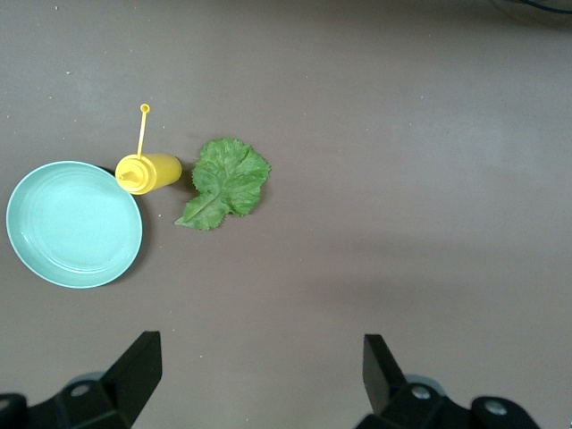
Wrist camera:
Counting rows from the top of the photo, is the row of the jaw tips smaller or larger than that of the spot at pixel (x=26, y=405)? smaller
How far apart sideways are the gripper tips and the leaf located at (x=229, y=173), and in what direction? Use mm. left by 77 millimeters
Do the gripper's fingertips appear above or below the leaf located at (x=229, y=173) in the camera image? below
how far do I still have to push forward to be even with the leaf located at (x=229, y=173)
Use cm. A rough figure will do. roughly 39 centimeters
